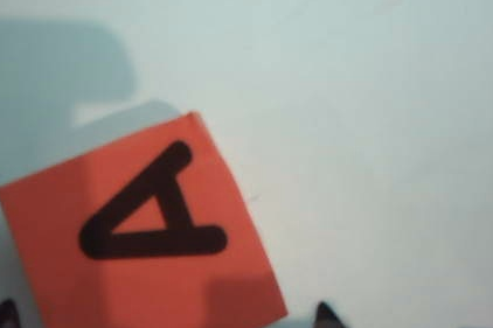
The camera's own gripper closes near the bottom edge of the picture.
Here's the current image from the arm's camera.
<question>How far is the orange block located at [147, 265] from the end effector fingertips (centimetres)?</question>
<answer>1.9</answer>
